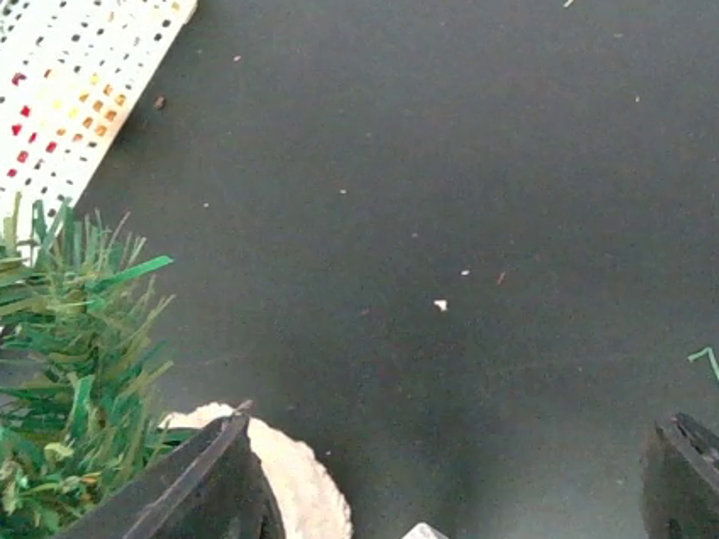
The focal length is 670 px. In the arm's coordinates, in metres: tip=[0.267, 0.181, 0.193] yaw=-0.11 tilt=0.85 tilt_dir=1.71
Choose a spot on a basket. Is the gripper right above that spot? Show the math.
Basket: at (22, 116)
Going straight down, the gripper lands at: (579, 462)
Error right in the image ≈ -0.242 m
Error up in the image ≈ 0.155 m
Image right, in the arm's axes = (cos(yaw), sin(yaw)) = (cos(-0.11), sin(-0.11)) = (0.994, -0.110)
Image up, in the arm's axes = (-sin(yaw), cos(yaw)) = (0.110, 0.994)
Move = error right * image right + error up * image up = -0.242 * (0.994, -0.110) + 0.155 * (0.110, 0.994) = (-0.223, 0.181) m
Goal = tip + move = (0.267, 0.181) + (-0.223, 0.181) = (0.044, 0.362) m
Distance to move = sqrt((-0.223)^2 + 0.181^2) = 0.287 m
Lined up (within 0.02 m)? 0.287 >= 0.02, so no
